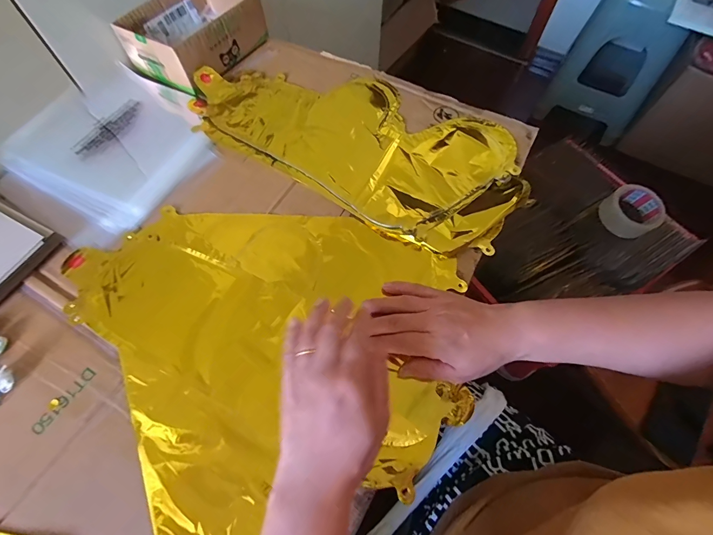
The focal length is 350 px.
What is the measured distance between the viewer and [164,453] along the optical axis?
307mm

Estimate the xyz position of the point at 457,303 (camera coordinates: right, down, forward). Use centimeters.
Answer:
(9.9, 3.5, 34.4)

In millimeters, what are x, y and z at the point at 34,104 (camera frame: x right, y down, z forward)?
(-520, -264, 567)

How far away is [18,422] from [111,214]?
0.232 meters

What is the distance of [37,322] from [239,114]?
0.349m

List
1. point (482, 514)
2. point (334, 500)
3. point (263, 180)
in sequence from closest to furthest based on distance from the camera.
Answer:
point (334, 500) < point (482, 514) < point (263, 180)

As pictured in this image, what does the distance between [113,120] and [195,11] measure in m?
0.250

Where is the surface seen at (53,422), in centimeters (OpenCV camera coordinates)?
(-27.7, 14.2, 32.1)

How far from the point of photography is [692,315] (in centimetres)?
30.6

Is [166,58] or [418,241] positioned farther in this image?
[166,58]

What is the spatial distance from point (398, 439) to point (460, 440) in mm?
231

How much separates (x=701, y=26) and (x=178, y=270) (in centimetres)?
172.5

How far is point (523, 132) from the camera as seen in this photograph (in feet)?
1.644

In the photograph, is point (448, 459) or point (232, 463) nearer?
point (232, 463)

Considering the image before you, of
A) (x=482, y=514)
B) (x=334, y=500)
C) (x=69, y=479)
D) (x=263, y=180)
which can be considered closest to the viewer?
(x=334, y=500)

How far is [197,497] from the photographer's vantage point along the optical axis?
0.295m

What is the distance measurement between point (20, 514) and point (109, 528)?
7.5cm

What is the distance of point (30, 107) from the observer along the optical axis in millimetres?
563

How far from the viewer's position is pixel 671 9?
1273mm

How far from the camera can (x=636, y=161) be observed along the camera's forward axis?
1.507 m

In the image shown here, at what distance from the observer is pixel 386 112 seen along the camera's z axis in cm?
51.0

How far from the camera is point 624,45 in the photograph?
60.24 inches

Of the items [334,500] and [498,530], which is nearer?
[334,500]
